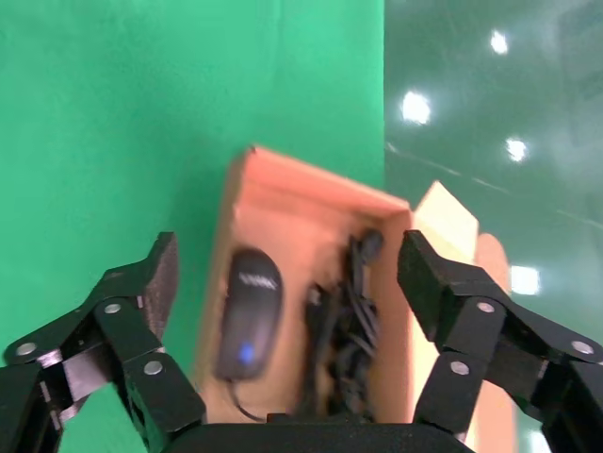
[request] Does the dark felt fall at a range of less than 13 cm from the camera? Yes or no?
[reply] I don't see any dark felt in this image.
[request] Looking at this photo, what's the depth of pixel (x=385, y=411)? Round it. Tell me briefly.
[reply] Around 37 cm.
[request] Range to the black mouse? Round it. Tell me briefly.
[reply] About 31 cm.
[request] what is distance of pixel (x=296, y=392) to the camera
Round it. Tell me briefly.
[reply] Its depth is about 36 cm.
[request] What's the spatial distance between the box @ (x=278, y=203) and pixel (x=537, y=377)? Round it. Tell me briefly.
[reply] 30 cm or so.
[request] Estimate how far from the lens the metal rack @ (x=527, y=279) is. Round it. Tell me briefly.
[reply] I can't see the metal rack here.
